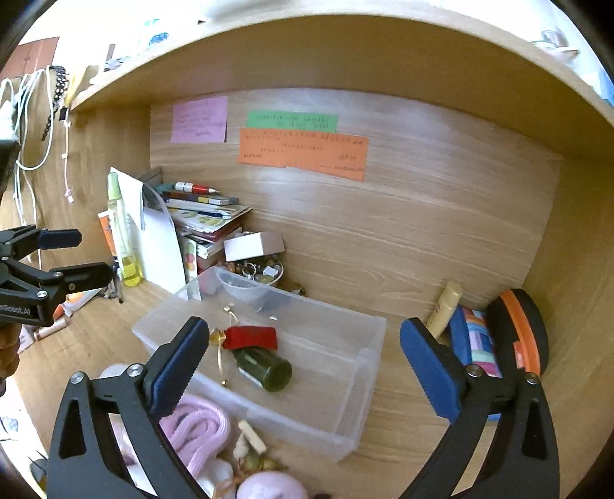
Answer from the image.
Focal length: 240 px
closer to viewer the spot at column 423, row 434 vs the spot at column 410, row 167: The spot at column 423, row 434
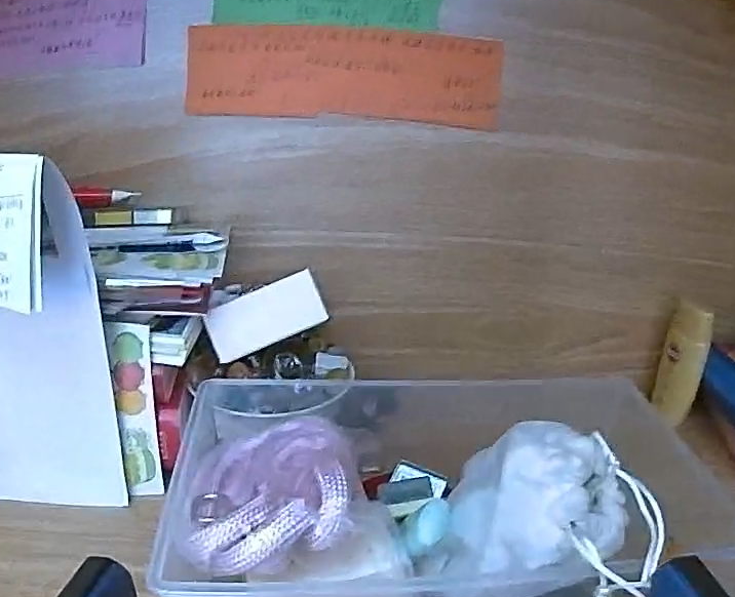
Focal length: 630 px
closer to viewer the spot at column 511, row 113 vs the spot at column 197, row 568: The spot at column 197, row 568
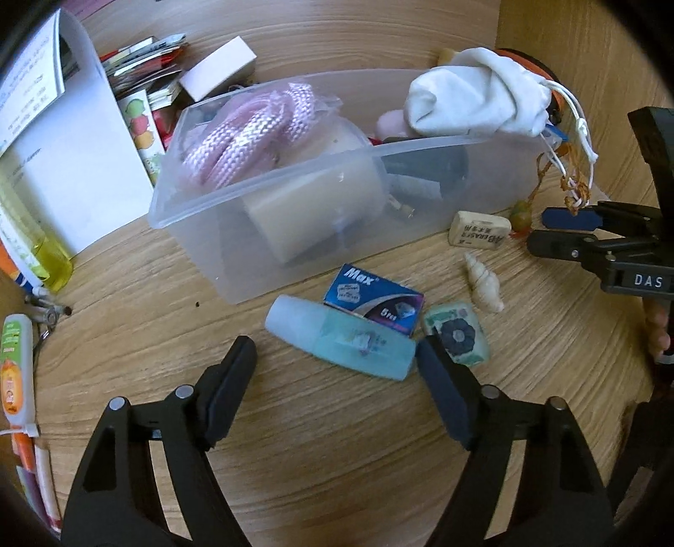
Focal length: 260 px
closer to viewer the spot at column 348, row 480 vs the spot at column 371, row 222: The spot at column 348, row 480
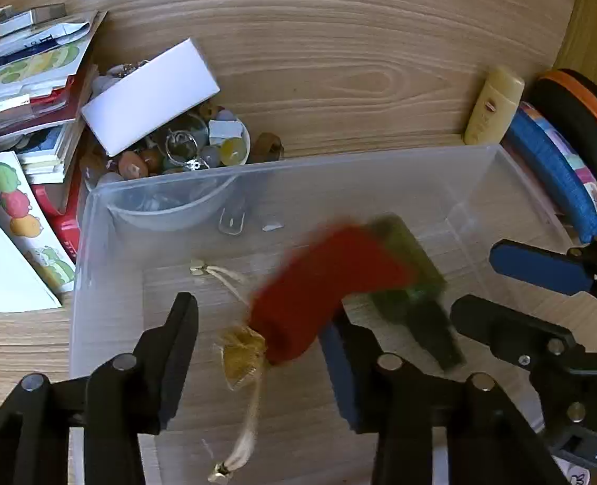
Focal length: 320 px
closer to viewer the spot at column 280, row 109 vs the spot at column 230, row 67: The spot at column 230, row 67
